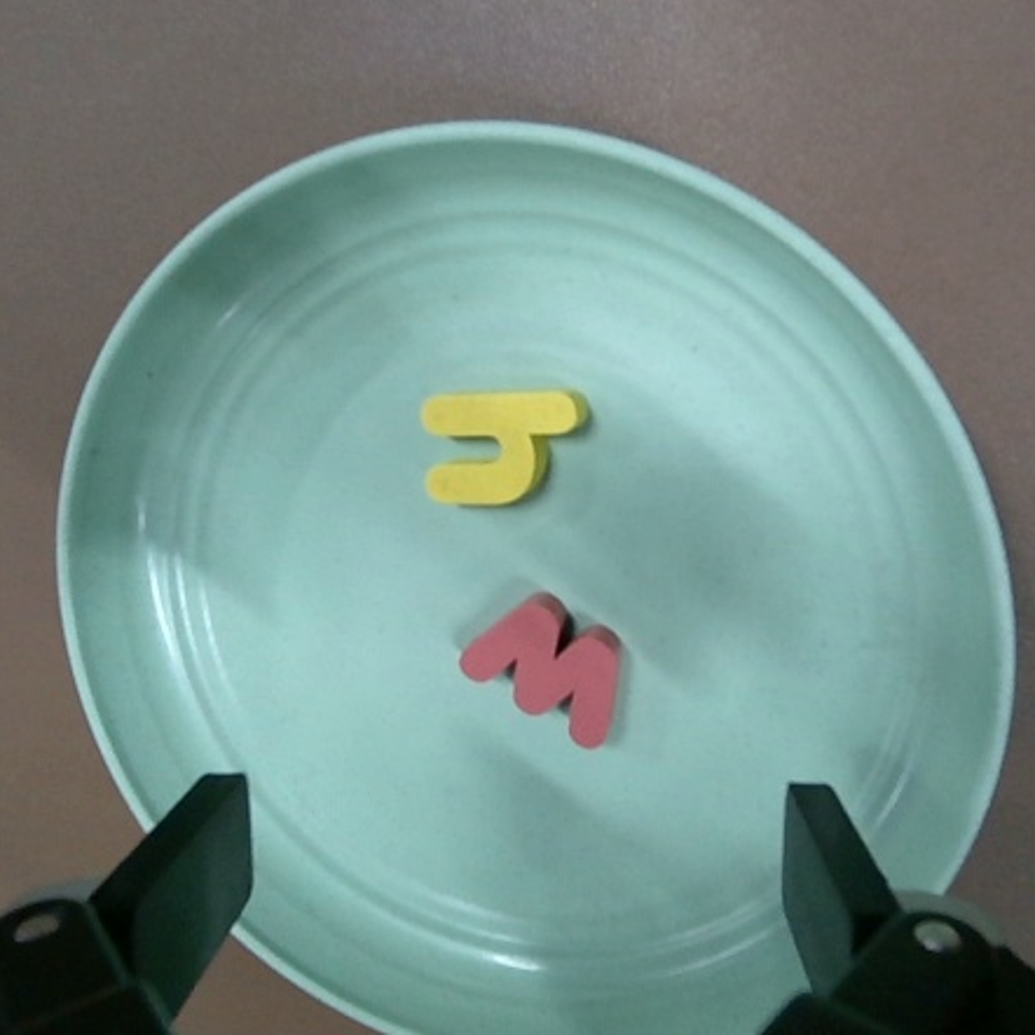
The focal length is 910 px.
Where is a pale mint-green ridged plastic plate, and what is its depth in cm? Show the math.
Location: (764, 509)
Opposite edges: (62, 579), (1008, 579)
Span in the image = 1008 − 62 = 946 px
Real span ≈ 19.5 cm
Distance = focal length × real span / span in the image = 910 × 19.5 / 946 = 18.8 cm
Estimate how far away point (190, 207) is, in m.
0.210
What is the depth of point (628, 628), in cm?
19.8
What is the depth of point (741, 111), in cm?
17.7
